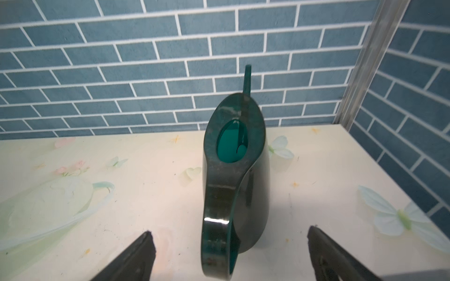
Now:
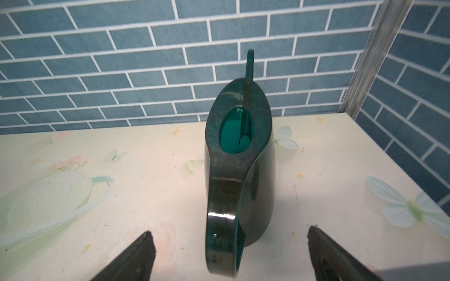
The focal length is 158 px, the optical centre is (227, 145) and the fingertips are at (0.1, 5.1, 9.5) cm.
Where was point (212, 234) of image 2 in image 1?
[207, 238]
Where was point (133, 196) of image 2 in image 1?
[132, 202]
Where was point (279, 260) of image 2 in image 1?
[274, 266]
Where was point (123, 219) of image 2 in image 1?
[122, 225]
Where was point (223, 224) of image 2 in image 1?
[218, 229]
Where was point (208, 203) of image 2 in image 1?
[205, 209]
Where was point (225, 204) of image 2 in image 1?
[220, 210]
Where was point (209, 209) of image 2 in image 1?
[205, 215]
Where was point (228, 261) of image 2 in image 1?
[222, 263]
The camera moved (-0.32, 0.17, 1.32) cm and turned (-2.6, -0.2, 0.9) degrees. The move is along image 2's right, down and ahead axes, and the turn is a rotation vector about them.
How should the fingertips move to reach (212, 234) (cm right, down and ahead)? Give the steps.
Same point in image 1: (207, 238)
Lens distortion: small
With the camera's turn undone = (207, 238) rotated by (2.6, 0.2, -0.9) degrees = (209, 229)
Shift in y = 229 − 234 = -5 px, too small to triangulate
Depth by eye ≈ 11.3 cm
Right of the camera ≈ -1.1 cm
Down from the camera ≈ 5.9 cm
Offset = (right, down, depth) − fingertips = (-1.1, 5.9, 11.3) − (0.1, 5.1, 9.5) = (-1.2, 0.8, 1.8) cm
If I closed now, would that point be between the fingertips? maybe
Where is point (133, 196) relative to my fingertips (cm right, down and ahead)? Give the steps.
Same point in image 1: (132, 202)
Lens distortion: small
With the camera's turn undone = (132, 202) rotated by (2.6, 0.2, -0.9) degrees = (135, 195)
Shift in x = 135 − 133 = 2 px, too small to triangulate
Depth by eye ≈ 29.0 cm
Right of the camera ≈ -17.3 cm
Down from the camera ≈ 8.8 cm
Offset = (right, down, depth) − fingertips = (-17.3, 8.8, 29.0) − (0.1, 5.1, 9.5) = (-17.4, 3.7, 19.5) cm
If I closed now, would that point be between the fingertips? no
